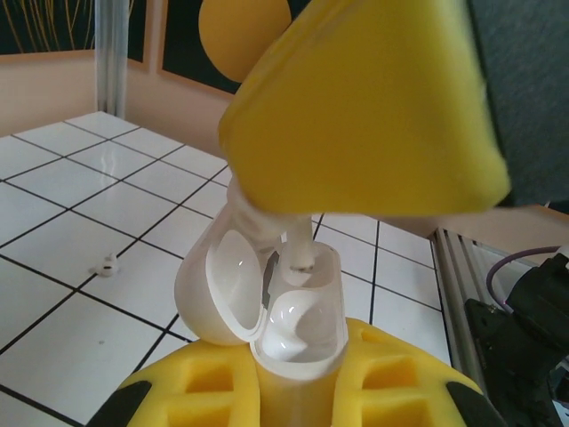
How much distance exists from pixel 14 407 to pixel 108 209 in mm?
259

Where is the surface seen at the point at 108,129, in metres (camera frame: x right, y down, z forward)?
(-0.325, -0.161, 0.652)

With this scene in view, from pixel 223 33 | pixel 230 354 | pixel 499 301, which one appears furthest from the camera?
pixel 223 33

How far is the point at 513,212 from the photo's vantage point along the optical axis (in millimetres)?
648

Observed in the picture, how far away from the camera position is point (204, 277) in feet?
0.215

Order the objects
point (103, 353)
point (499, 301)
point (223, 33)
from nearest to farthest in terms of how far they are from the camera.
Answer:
point (103, 353), point (499, 301), point (223, 33)

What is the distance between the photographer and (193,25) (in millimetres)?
647

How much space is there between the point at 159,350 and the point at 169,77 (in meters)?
0.565

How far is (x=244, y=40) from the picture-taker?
63.8cm

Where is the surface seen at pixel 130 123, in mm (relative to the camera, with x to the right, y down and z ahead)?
(-306, -185, 701)

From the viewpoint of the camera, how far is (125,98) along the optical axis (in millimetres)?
744

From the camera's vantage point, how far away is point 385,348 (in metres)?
0.072

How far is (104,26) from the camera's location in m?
0.655

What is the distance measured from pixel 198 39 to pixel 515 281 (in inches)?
28.39

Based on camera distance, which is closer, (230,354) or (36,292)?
(230,354)

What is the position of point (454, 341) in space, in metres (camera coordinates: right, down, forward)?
(0.215, 0.157, 0.435)

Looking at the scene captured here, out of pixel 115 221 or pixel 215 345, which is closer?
pixel 215 345

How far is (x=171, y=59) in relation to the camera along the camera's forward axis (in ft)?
2.247

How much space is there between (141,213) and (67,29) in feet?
1.250

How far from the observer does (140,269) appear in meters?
0.392

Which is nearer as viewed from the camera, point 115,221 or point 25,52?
point 115,221

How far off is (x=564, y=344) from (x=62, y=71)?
0.818 metres

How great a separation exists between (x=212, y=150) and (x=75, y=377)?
540 millimetres
